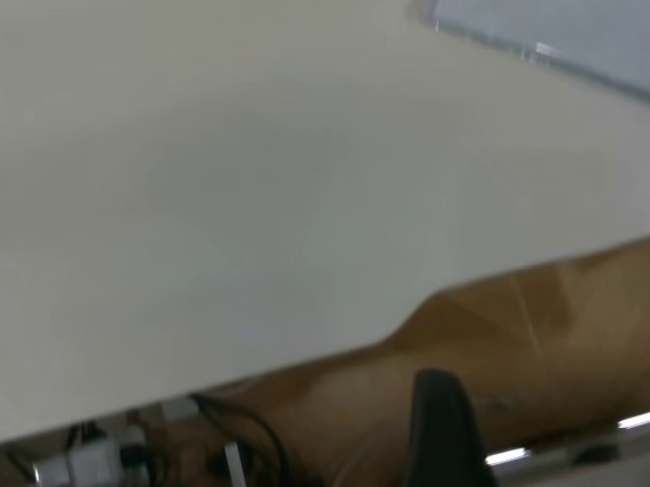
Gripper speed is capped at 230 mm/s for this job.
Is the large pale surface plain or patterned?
Plain
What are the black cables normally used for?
Carrying power or data
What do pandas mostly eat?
Bamboo
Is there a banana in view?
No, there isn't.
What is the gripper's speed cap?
230 mm/s
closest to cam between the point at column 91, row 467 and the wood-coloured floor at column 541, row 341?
The point at column 91, row 467
